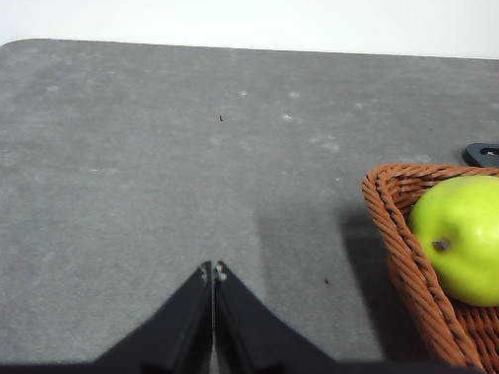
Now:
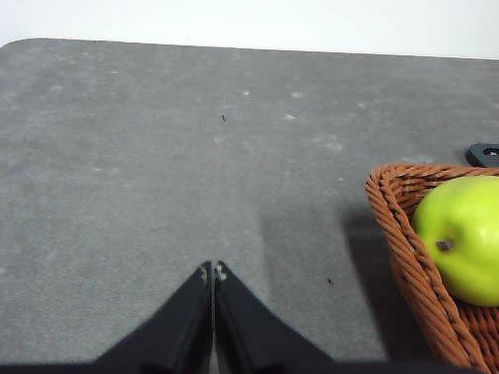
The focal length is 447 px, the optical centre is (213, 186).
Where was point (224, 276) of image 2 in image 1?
on the gripper
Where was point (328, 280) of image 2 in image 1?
[325, 280]
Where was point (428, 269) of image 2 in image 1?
[424, 270]
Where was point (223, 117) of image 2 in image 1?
[220, 118]
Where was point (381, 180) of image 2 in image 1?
[377, 180]
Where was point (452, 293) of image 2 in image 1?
[448, 293]
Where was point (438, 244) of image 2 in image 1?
[434, 244]
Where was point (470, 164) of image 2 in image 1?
[467, 164]
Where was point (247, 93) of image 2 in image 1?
[244, 93]
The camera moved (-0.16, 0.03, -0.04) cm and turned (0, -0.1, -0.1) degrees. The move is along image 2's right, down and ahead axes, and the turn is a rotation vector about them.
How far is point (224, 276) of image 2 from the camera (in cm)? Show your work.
Match in image 1: it moves with the camera, so can't triangulate
Depth by eye ≈ 11.9 cm
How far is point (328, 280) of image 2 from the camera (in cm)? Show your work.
Match in image 1: (325, 280)
Lens distortion: small
Corrected for the turn = (325, 280) rotated by (0, 0.1, 0.1) degrees = (326, 280)
Parallax in x = 326 - 328 = -2 px, too small to triangulate
Depth by eye ≈ 30.0 cm
